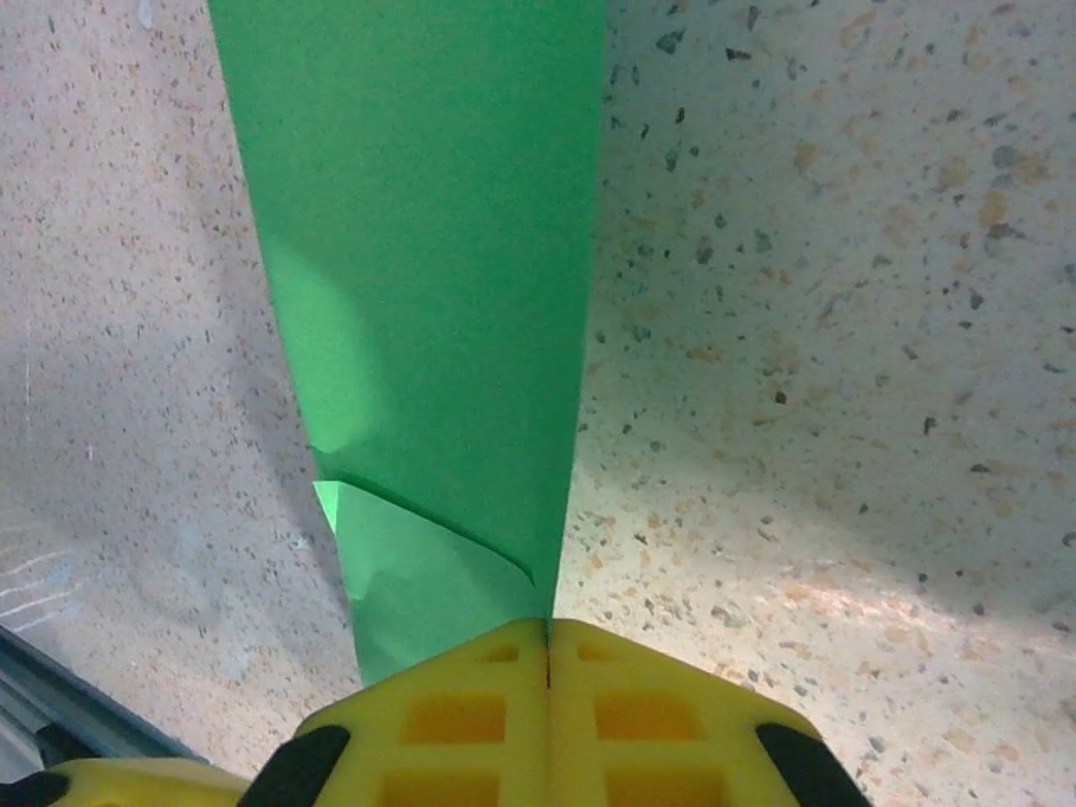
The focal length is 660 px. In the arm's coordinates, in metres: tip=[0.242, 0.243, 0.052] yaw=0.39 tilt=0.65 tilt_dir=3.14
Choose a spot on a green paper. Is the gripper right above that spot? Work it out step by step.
Green paper: at (416, 133)
Spot straight below the gripper: (678, 547)
Gap right in the picture: about -0.049 m
Gap up in the picture: about 0.078 m
Picture right, in the arm's axes = (cos(yaw), sin(yaw)) = (cos(0.39), sin(0.39)) = (0.925, 0.380)
Picture up, in the arm's axes = (-sin(yaw), cos(yaw)) = (-0.380, 0.925)
Move = gap right * picture right + gap up * picture up = -0.049 * (0.925, 0.380) + 0.078 * (-0.380, 0.925) = (-0.075, 0.054) m
New position = tip + move = (0.242, 0.243) + (-0.075, 0.054) = (0.167, 0.297) m
Length of the move = sqrt((-0.075)^2 + 0.054^2) = 0.092 m
Lined up (within 0.02 m)? 0.092 >= 0.02, so no
